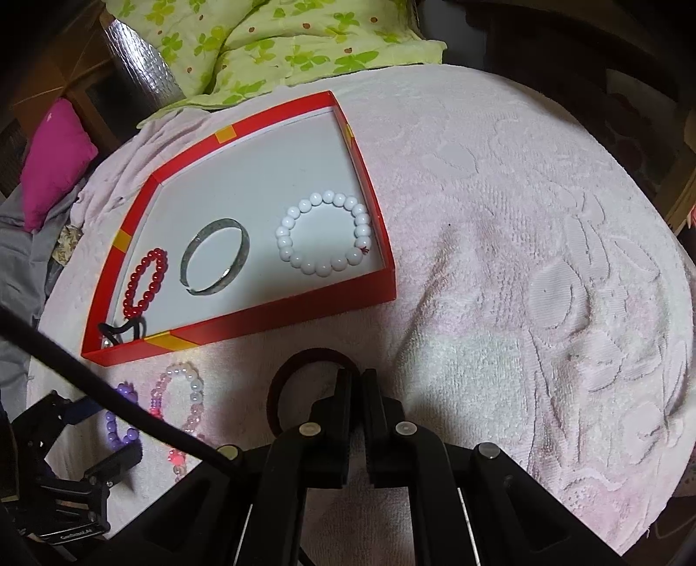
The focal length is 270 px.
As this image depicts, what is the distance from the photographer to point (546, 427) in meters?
0.097

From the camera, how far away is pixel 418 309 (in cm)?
13.7

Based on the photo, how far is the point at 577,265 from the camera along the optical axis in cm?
12.9

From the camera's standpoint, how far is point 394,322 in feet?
0.449

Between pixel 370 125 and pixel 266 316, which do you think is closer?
pixel 266 316

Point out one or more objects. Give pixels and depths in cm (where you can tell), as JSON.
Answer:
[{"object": "magenta cushion", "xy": [52, 161]}, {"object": "red box", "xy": [261, 322], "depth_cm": 13.6}, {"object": "dark red hair band", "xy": [287, 375]}, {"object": "black cable", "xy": [109, 392]}]

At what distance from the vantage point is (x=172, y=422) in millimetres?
132

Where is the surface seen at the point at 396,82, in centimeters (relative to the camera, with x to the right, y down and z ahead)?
(6.8, -34.5, 30.1)

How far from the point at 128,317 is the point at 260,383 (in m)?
0.151

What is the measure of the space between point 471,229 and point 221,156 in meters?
0.287

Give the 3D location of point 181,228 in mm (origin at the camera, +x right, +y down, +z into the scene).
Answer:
(-162, -74, 207)

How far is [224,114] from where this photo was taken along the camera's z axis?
0.401 meters

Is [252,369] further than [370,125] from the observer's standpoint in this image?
No

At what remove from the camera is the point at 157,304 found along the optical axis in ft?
0.566

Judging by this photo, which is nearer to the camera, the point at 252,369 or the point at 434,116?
the point at 252,369

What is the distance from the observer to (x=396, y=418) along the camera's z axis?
8.4cm

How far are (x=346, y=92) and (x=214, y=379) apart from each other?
40.3 cm

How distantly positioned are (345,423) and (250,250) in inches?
5.43
